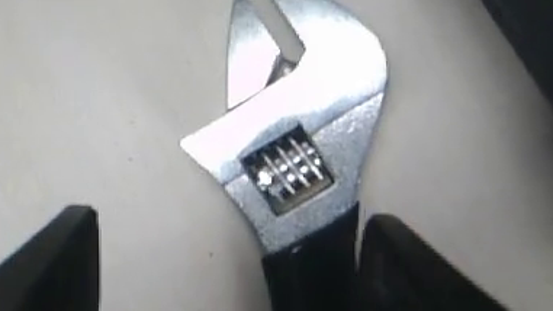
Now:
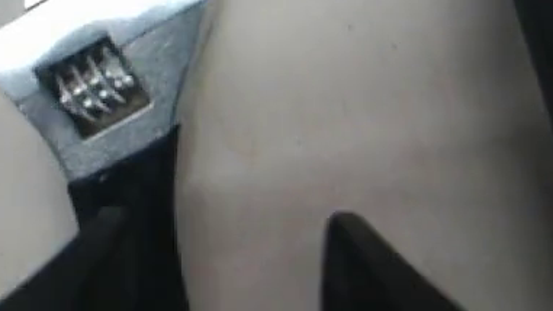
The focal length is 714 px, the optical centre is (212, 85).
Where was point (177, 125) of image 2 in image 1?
moved
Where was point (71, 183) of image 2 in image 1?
moved
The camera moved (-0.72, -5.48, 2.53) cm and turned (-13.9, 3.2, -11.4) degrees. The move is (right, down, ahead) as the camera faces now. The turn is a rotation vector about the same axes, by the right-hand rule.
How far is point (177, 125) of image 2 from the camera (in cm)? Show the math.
Match in image 1: it moved, so can't triangulate
Depth by eye: about 13.9 cm
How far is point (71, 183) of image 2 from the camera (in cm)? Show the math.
Match in image 1: it moved, so can't triangulate
Depth by eye: about 13.8 cm
